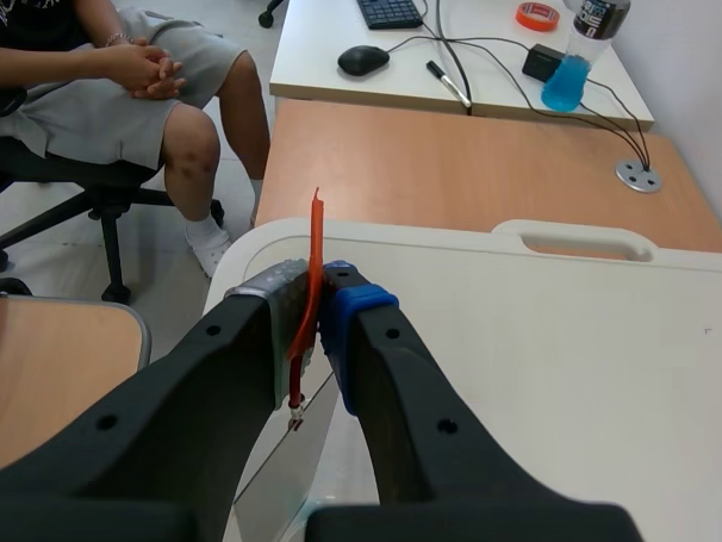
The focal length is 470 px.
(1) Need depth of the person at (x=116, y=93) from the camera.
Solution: I'd say 89.7 cm.
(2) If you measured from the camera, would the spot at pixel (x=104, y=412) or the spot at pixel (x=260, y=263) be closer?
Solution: The spot at pixel (x=104, y=412), by the look of it.
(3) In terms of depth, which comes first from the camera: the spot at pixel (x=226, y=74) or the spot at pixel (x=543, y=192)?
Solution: I'd say the spot at pixel (x=543, y=192).
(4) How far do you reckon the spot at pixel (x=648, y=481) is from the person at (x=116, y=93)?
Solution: Approximately 101.4 cm.
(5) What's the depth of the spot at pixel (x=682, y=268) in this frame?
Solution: The depth is 34.5 cm.
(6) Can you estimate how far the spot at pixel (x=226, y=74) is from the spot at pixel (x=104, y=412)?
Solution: Best guess: 113.7 cm.
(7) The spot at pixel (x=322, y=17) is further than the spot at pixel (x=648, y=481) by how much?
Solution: That's about 66.2 cm.
